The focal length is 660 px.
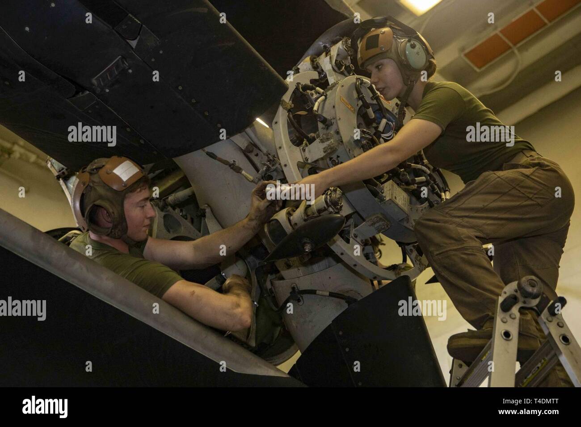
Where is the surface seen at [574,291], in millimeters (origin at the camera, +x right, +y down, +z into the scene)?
(1731, 476, 4016)

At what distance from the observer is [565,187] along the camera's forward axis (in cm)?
249

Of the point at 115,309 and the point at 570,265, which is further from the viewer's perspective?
the point at 570,265

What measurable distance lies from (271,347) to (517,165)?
1341 mm

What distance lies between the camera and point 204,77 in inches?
101

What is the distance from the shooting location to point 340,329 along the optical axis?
2.53 metres

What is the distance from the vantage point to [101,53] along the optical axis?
2463 mm

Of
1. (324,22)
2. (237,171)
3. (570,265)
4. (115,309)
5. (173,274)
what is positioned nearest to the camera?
(115,309)

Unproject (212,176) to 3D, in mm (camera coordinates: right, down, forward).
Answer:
(-337, -160, 2822)

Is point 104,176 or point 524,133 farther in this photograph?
point 524,133

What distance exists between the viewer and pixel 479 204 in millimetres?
2402

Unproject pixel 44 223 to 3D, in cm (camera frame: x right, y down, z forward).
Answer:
(-176, 7, 469)

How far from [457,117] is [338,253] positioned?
0.72 metres

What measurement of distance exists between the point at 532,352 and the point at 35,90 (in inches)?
81.5

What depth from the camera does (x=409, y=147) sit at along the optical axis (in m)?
2.43

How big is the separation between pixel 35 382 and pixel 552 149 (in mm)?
4302

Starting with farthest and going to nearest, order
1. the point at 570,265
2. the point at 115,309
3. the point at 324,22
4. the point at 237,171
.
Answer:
the point at 570,265 → the point at 324,22 → the point at 237,171 → the point at 115,309

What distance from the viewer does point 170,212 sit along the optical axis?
119 inches

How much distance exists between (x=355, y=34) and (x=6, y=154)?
2850 millimetres

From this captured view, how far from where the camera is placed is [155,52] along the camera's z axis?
2.45 m

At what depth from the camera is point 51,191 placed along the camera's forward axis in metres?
4.90

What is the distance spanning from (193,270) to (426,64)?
135 cm
